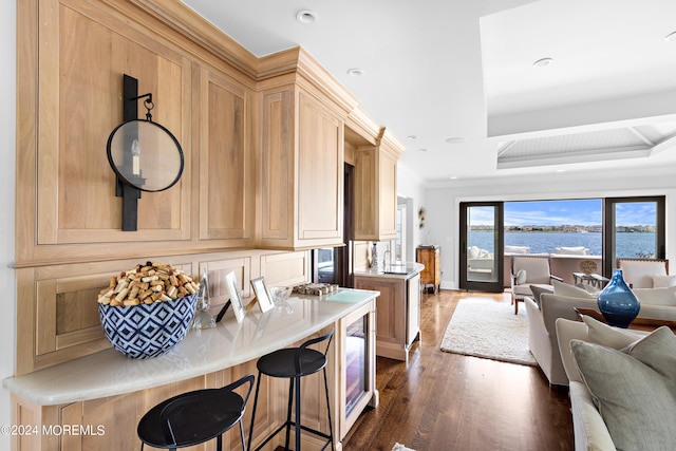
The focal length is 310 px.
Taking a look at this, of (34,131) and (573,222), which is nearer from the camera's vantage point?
(34,131)

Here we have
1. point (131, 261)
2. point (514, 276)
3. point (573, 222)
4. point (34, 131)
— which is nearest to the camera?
point (34, 131)

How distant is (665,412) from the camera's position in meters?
1.17

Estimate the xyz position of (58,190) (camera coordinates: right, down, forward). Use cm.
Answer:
(-101, -13, 112)

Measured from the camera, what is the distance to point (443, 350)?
3.70 metres

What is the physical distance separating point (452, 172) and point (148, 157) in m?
5.65

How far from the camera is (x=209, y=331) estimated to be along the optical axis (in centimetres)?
154

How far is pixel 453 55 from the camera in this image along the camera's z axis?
6.20 feet

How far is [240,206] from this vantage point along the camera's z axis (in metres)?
1.91

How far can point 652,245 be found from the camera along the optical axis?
5.93m

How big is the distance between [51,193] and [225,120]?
3.08ft

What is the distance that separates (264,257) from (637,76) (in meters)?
3.49

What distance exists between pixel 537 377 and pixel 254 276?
9.59 feet

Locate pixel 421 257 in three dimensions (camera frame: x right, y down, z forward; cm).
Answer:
(176, 67, 653)

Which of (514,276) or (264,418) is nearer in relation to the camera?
(264,418)

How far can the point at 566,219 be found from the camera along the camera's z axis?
8102 mm

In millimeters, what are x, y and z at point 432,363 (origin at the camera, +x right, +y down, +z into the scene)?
(1019, 1491, 3350)

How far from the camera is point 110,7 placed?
4.14 ft

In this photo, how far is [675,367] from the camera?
4.11 feet

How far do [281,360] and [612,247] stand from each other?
7258 millimetres

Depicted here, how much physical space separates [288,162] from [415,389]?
7.62 feet

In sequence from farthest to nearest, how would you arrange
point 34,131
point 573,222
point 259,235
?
point 573,222 > point 259,235 > point 34,131

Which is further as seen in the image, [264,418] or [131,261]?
[264,418]
